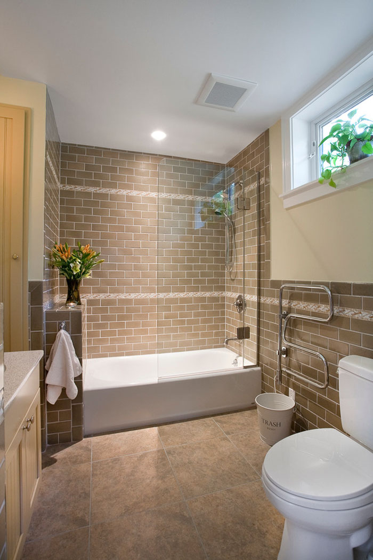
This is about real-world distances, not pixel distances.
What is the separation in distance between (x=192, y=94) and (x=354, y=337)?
7.05ft

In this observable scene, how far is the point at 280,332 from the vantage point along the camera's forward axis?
8.10 ft

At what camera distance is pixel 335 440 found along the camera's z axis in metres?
1.46

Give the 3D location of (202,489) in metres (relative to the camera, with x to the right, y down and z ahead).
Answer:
(0.10, 1.31, 1.74)

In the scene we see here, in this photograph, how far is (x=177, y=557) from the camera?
1.32 metres

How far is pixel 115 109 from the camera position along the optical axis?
2408 mm

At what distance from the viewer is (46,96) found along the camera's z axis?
85.0 inches

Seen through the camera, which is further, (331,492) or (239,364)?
(239,364)

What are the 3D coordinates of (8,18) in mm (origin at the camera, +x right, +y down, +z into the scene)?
(-1011, -1482, 1572)

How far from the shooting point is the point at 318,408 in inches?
82.1

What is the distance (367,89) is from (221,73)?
1.00 m

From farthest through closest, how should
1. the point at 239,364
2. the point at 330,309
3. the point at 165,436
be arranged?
the point at 239,364, the point at 165,436, the point at 330,309

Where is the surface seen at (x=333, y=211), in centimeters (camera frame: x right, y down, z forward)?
(103, -48, 194)

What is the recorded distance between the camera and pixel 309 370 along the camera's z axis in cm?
219

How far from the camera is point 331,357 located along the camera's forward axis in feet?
6.46

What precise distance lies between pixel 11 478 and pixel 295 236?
7.69ft

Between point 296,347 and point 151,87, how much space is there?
2360 mm

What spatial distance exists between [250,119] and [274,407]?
257 centimetres

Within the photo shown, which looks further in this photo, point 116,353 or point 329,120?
point 116,353

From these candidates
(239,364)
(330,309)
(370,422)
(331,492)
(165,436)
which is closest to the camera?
(331,492)

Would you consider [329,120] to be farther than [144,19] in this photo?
Yes

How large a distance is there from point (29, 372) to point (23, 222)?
120cm

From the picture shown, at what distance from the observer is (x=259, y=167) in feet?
9.33
